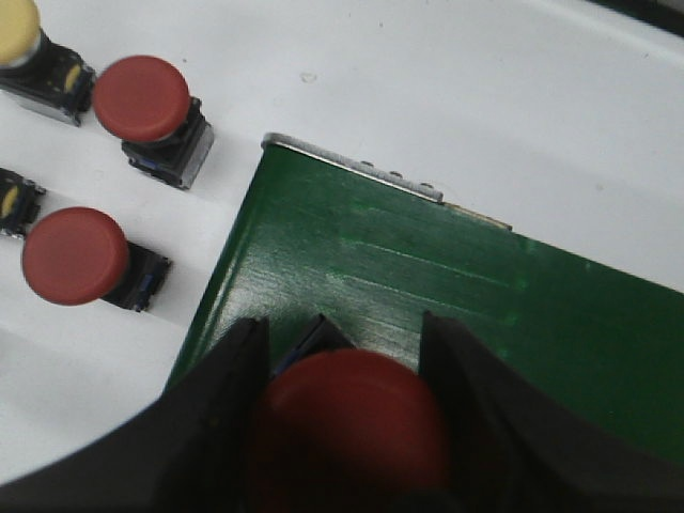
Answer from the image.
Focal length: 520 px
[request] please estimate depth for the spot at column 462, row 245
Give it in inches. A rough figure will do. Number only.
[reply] 9
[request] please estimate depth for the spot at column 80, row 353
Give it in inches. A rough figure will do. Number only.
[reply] 10
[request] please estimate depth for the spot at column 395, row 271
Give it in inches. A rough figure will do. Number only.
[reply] 8
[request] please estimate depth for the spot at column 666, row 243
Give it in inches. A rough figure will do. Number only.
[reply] 12
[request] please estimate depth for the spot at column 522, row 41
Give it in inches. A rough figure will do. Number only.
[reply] 13
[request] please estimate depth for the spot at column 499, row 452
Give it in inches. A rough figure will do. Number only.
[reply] 3
